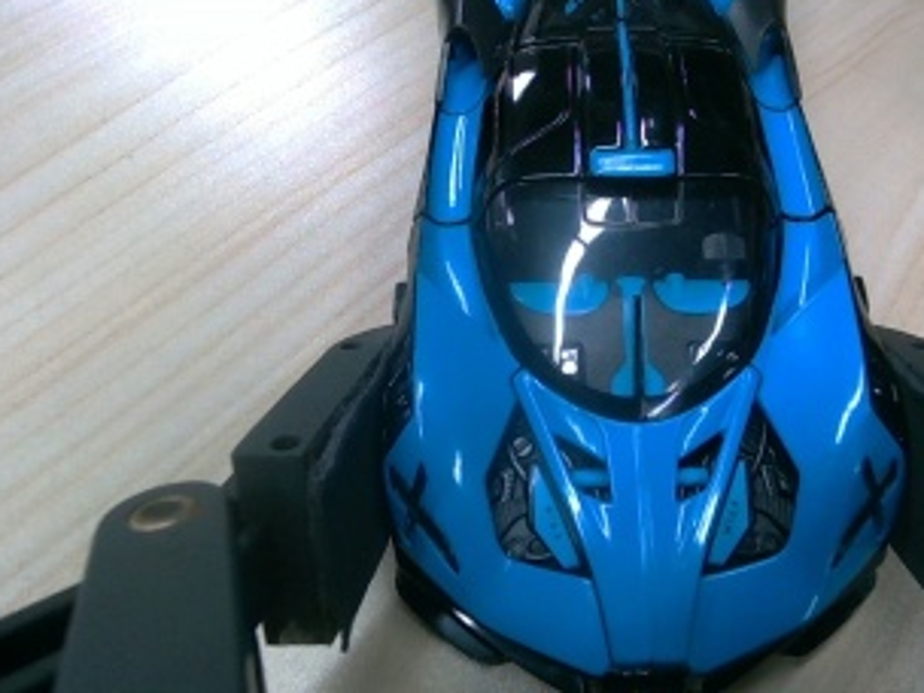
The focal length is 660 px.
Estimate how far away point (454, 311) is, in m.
0.080
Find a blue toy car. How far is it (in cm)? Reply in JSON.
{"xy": [645, 469], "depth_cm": 7.2}
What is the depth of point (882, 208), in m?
0.130
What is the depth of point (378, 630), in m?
0.090
